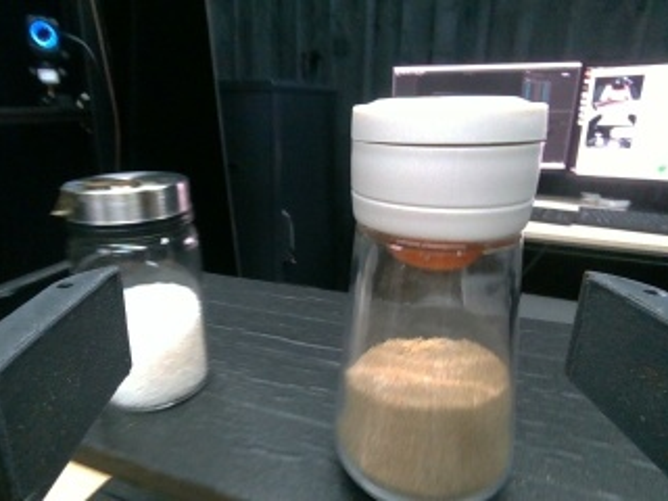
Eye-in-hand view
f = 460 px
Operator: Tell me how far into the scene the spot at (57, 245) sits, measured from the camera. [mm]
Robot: Around 1316 millimetres
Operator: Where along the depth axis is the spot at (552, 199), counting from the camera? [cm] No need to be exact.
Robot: Around 182 centimetres
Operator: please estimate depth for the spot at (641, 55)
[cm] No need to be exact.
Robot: Around 171 centimetres
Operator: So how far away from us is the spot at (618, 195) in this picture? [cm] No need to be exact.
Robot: Around 175 centimetres
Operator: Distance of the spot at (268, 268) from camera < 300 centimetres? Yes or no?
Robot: Yes
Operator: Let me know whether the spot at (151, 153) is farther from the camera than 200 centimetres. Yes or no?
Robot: No
